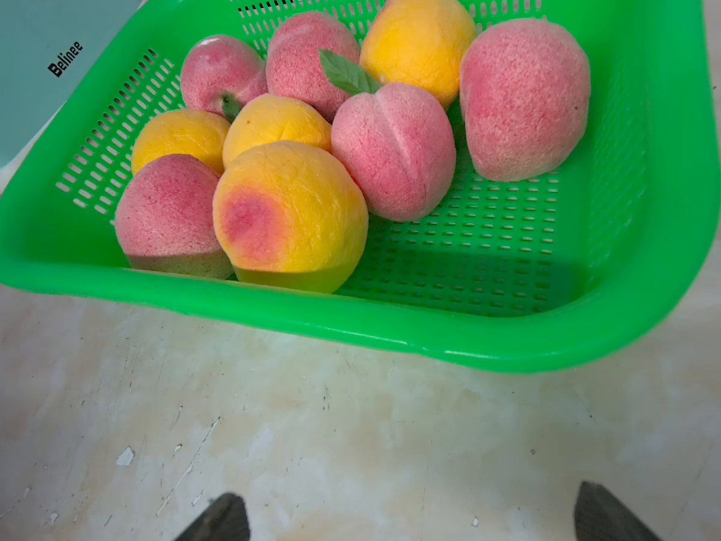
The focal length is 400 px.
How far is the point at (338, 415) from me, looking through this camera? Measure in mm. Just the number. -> 233
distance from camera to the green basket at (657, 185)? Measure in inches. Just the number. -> 5.0
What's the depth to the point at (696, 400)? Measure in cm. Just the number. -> 16.3
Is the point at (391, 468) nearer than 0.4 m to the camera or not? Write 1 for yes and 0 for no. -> 1
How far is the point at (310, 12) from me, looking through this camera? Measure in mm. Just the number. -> 289
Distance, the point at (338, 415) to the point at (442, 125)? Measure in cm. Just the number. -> 16.6
